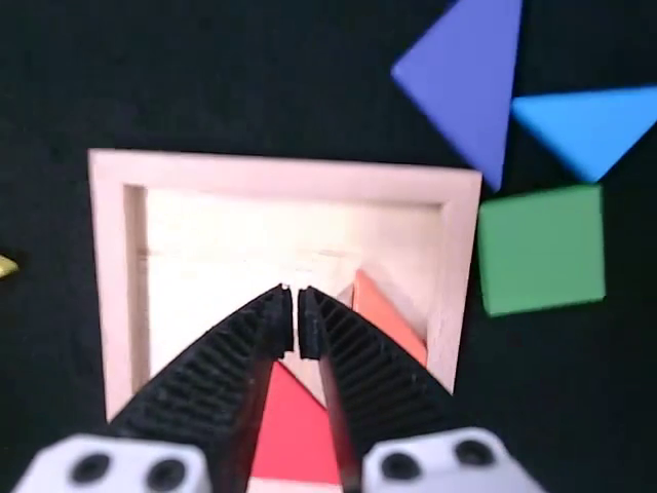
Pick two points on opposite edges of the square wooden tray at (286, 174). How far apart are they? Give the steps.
Actual size ≈ 12.7 cm
Edges: (97, 284), (470, 257)
Size in pixels = √((470 - 97)² + (284 - 257)²) = 374 px
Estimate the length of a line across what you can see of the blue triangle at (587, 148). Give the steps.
Actual size ≈ 2.7 cm
Edges: (583, 91), (590, 181)
Size in pixels = √((590 - 583)² + (181 - 91)²) = 90 px
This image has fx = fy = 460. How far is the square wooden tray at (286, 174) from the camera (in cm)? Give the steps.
Distance from the camera = focal length · actual size / size in pixels = 460 · 12.7 / 374 = 15.6 cm
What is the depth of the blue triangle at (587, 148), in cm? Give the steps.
Distance from the camera = focal length · actual size / size in pixels = 460 · 2.7 / 90 = 13.8 cm
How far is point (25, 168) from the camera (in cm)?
16.2
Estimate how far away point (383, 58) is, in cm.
14.4
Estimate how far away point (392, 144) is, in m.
0.150
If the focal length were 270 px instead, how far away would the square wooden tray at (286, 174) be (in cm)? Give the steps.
Distance from the camera = focal length · actual size / size in pixels = 270 · 12.7 / 374 = 9.2 cm
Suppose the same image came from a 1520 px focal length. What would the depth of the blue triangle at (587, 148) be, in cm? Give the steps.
Distance from the camera = focal length · actual size / size in pixels = 1520 · 2.7 / 90 = 45.6 cm
